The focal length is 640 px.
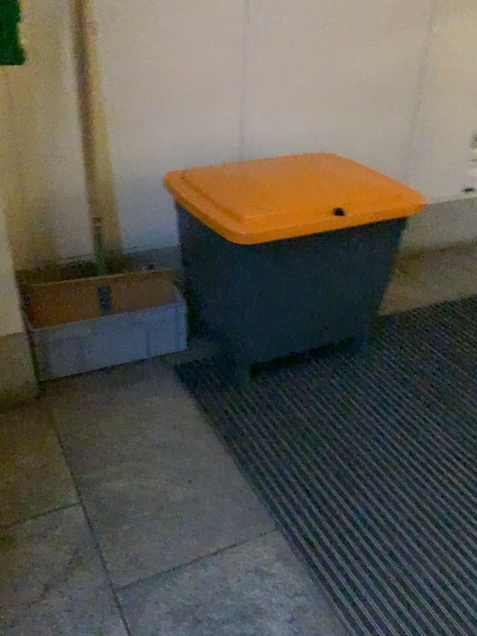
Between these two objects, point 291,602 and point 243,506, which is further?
point 243,506

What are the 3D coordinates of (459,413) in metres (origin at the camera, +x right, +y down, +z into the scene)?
(0.81, 0.35, 2.32)

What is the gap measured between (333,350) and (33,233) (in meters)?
1.28

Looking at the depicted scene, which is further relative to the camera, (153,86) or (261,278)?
(153,86)

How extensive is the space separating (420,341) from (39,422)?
62.6 inches

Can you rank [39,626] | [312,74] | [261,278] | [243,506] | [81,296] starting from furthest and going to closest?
[312,74] > [81,296] > [261,278] > [243,506] > [39,626]

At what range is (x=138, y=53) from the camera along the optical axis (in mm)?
2345

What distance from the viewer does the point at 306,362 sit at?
256 cm

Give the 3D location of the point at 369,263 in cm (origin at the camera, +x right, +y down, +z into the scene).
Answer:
(48, -20, 233)

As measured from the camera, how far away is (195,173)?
244 centimetres

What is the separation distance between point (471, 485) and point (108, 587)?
1.15 meters

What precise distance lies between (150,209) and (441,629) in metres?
1.88

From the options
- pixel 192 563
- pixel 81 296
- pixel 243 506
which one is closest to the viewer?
pixel 192 563

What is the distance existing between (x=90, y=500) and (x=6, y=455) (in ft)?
1.16

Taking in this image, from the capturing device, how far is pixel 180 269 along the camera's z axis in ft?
8.71

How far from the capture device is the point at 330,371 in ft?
8.28

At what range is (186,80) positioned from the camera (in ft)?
8.11

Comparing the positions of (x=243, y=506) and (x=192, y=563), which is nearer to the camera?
(x=192, y=563)

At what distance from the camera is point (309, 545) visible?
1.78 m

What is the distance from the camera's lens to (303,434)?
2.20 meters

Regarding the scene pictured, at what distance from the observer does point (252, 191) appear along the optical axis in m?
2.19

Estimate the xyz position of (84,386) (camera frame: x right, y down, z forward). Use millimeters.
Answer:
(-576, 255, 2381)

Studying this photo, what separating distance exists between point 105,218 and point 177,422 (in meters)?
0.82
